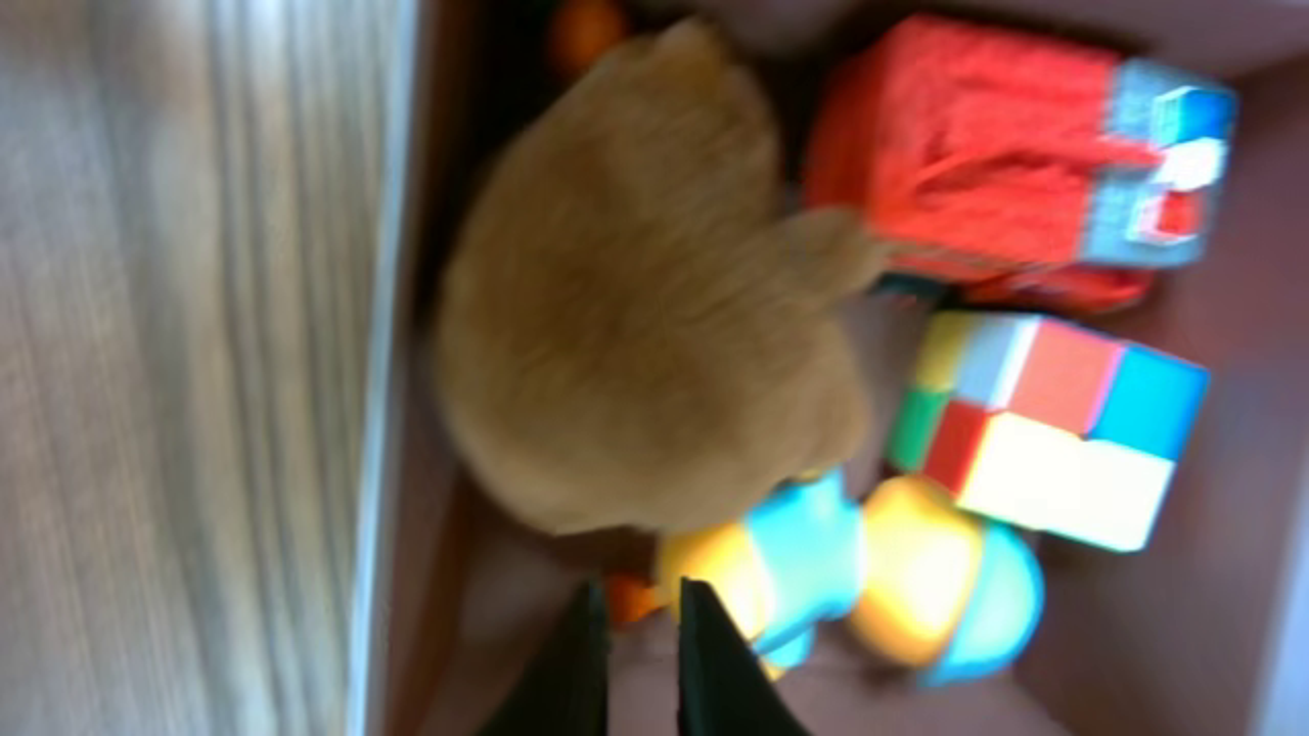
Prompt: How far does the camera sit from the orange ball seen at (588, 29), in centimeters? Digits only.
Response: 16.1

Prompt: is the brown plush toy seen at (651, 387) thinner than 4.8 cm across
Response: No

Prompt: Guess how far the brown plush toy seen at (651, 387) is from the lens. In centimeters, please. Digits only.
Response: 11.6

